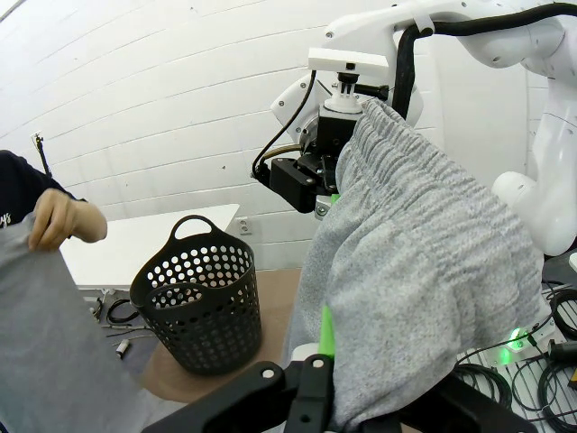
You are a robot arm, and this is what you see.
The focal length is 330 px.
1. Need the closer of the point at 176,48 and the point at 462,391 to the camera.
point at 462,391
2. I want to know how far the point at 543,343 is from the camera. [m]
0.58
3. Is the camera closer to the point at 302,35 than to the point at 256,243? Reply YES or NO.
YES.
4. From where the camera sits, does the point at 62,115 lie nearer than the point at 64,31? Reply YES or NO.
NO.
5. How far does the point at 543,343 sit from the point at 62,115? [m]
2.62
